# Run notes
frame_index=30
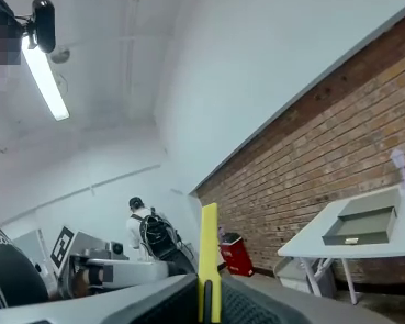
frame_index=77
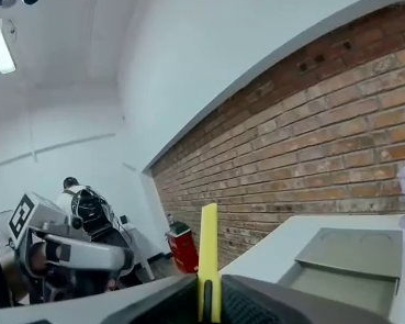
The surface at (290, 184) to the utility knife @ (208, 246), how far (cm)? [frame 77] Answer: 71
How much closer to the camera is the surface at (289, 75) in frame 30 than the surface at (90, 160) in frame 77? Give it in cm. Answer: 126
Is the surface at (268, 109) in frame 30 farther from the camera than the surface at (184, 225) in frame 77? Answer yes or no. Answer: no
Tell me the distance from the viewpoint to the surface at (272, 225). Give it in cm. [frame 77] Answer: 81
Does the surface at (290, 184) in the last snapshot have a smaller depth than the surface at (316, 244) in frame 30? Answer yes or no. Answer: no
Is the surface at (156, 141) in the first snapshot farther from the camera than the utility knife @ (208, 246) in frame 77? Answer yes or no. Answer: yes
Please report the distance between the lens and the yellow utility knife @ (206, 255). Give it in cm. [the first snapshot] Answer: 11
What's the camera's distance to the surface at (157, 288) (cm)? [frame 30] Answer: 8
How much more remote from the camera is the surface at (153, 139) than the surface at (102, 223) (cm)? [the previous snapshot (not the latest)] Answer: 82
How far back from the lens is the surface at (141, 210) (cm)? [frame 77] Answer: 226
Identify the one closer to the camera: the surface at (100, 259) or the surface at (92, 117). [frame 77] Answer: surface at (100, 259)
